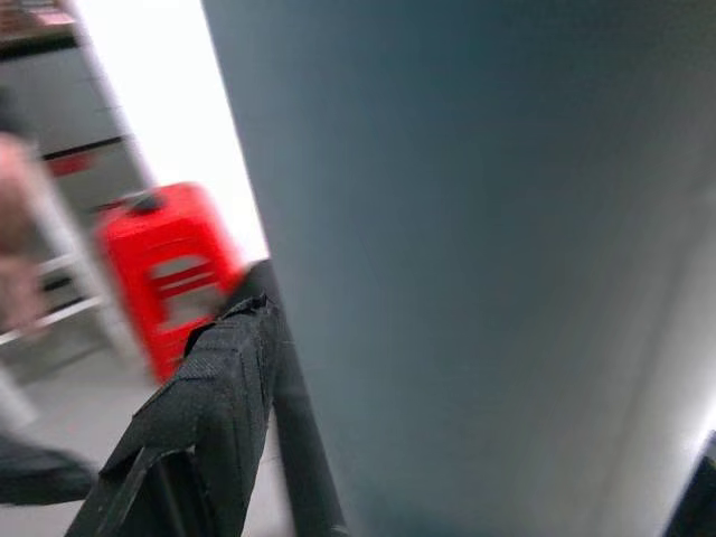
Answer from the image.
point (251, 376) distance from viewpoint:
0.078 m
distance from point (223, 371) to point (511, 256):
0.051 m
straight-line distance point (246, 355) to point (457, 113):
0.058 m
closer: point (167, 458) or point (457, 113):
point (457, 113)
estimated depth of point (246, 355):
0.078 m
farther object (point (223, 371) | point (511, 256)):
point (223, 371)
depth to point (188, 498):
0.062 m
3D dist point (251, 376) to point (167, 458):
0.021 m
